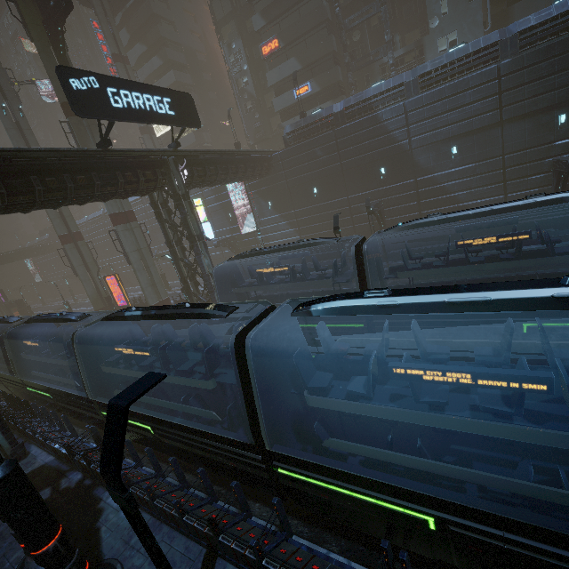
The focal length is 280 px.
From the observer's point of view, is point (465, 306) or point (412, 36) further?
point (412, 36)

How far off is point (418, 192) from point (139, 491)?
1040 inches

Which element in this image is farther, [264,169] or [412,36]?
[412,36]

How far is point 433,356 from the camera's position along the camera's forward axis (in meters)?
5.67

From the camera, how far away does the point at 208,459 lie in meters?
8.27

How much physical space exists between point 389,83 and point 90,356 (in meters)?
27.8

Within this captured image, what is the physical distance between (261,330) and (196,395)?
4015 millimetres

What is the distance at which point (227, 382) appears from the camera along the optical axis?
24.2 ft

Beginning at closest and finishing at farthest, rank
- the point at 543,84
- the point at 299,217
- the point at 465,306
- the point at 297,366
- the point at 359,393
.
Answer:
the point at 465,306
the point at 359,393
the point at 297,366
the point at 543,84
the point at 299,217

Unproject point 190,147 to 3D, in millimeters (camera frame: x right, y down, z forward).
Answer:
(-16361, -23960, 49625)

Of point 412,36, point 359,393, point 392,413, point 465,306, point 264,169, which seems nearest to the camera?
point 465,306

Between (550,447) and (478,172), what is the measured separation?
22.7 m

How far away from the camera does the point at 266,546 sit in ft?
19.7

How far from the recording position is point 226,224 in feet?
118

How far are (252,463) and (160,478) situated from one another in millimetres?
3934

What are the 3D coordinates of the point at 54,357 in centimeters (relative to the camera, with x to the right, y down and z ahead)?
(-1083, 346, 1341)

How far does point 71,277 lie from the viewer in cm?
5662

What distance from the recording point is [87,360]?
1079 cm

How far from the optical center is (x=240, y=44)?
3753cm

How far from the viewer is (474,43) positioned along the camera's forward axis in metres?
20.1

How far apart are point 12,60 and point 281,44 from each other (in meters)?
67.9

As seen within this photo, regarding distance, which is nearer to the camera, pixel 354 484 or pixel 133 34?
pixel 354 484

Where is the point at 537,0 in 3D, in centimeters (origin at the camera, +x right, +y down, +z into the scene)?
(2342, -2630, 2634)
